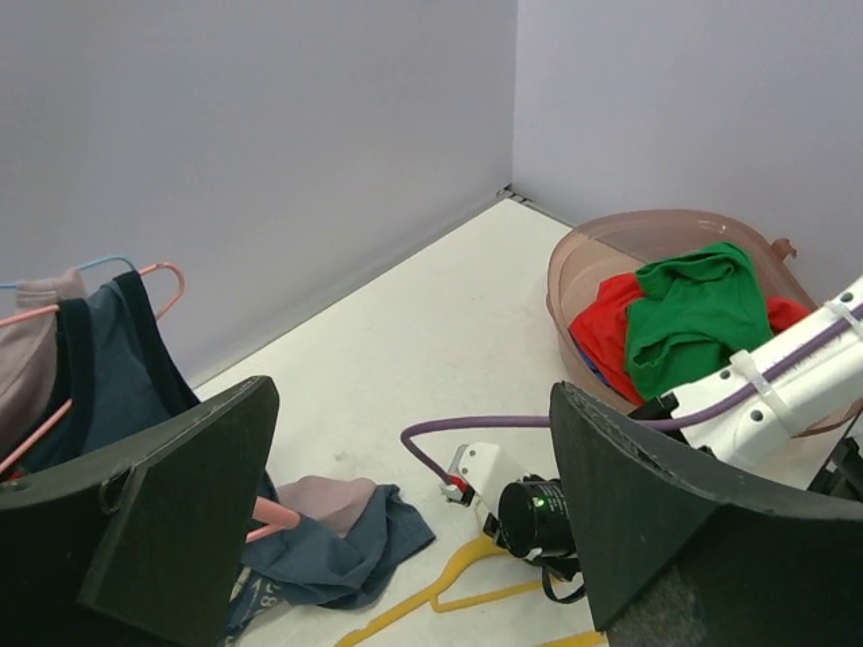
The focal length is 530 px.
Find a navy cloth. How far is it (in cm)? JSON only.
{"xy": [304, 565], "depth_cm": 53.9}
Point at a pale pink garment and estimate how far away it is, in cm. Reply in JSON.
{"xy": [28, 343], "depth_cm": 39.4}
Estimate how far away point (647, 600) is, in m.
0.081
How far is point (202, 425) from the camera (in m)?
0.103
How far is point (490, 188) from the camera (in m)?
1.114
